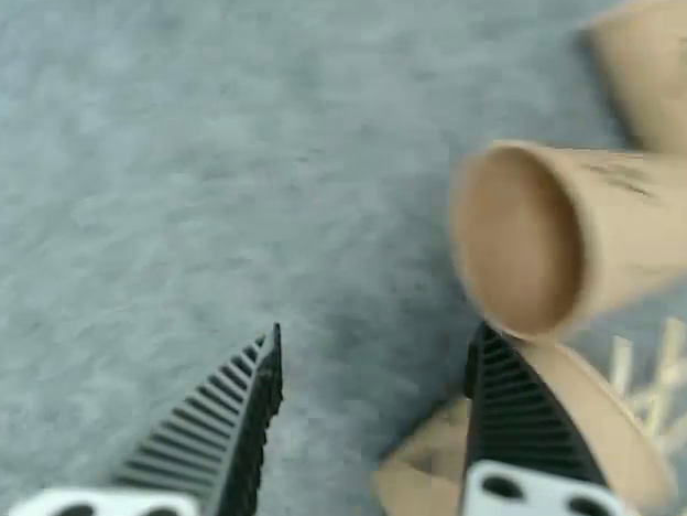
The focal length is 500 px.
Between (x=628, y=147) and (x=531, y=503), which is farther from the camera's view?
(x=628, y=147)

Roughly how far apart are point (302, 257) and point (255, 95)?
74mm

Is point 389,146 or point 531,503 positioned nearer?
point 531,503

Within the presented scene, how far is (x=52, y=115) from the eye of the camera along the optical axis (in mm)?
214

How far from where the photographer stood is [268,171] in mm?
221

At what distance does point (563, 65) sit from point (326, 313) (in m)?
0.155

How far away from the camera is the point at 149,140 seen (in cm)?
21.6

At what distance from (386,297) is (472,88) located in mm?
103

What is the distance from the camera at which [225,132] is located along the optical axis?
0.219 meters

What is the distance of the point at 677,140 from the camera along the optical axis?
0.203 m

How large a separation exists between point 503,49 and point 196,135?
0.144m

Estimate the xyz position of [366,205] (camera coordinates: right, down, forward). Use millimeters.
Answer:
(10, -23, 224)

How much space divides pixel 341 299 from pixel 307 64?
4.16 inches

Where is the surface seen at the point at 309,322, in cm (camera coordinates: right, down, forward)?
(-1.5, 2.9, 22.3)

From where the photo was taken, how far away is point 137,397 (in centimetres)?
21.7

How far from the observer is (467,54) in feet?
0.753

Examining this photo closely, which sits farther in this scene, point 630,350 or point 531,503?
point 630,350

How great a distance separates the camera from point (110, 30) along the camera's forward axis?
0.215 meters

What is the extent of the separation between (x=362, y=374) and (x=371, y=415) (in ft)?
0.062

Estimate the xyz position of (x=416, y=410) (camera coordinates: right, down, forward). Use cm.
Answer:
(3.3, 6.9, 22.8)

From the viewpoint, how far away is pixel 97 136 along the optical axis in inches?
8.45
